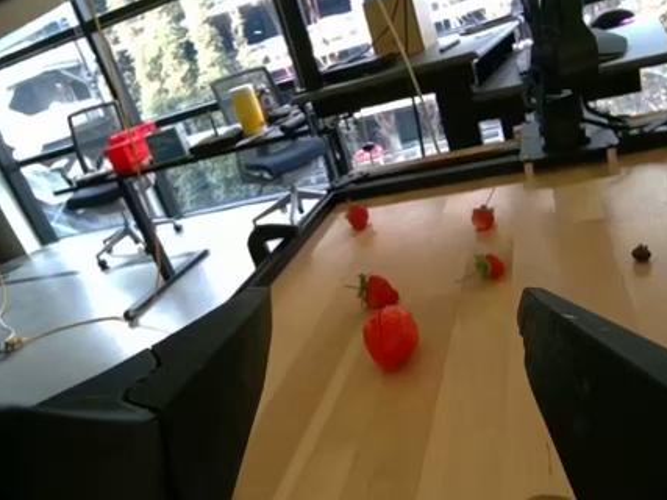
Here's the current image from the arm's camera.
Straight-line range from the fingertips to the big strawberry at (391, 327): 0.30 m.
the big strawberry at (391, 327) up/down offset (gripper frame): Down: 0.16 m.
